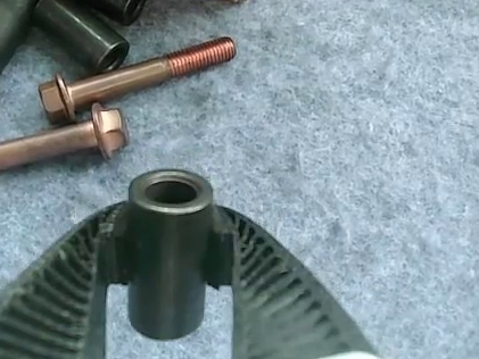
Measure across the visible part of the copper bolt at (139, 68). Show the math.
Actual span ≈ 7.1 cm
Endpoints: (44, 105), (221, 37)
Span in the image = √((221 - 44)² + (105 - 37)²) = 190 px
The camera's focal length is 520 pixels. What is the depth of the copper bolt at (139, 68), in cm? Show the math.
Depth = focal length · actual span / span in the image = 520 · 7.1 / 190 = 19.4 cm
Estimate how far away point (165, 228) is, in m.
0.11
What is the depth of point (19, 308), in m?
0.09
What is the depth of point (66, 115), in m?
0.18
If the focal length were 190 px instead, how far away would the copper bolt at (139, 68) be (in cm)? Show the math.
Depth = focal length · actual span / span in the image = 190 · 7.1 / 190 = 7.1 cm
